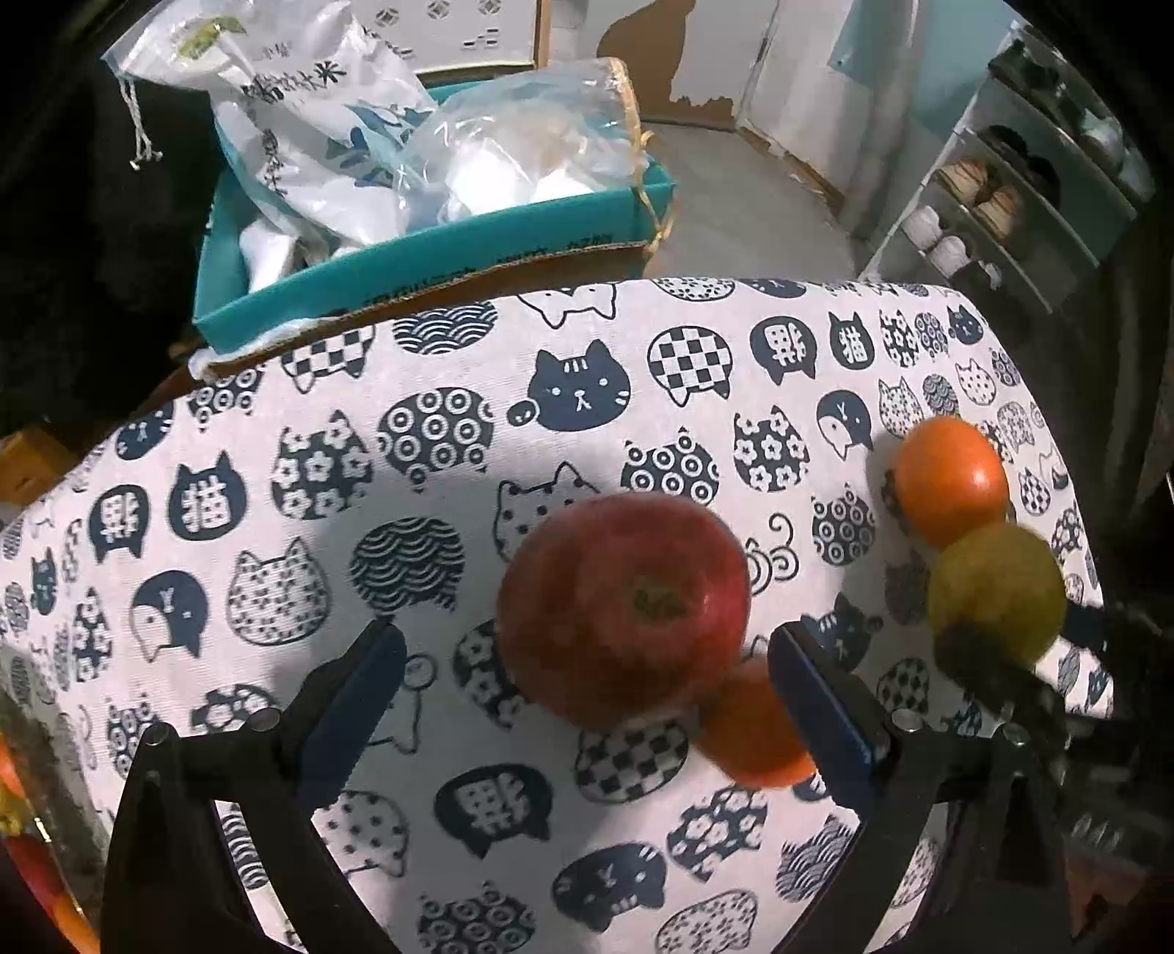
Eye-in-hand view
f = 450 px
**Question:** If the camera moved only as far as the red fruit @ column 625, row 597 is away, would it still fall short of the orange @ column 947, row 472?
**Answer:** yes

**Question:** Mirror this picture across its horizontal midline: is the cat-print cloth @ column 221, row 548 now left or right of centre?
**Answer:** left

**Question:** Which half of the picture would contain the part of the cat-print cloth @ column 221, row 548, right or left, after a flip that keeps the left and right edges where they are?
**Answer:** left

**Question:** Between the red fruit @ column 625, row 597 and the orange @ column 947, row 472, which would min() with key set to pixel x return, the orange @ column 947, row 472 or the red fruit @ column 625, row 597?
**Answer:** the red fruit

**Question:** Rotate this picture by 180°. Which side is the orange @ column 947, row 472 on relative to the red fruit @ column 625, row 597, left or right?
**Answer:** left

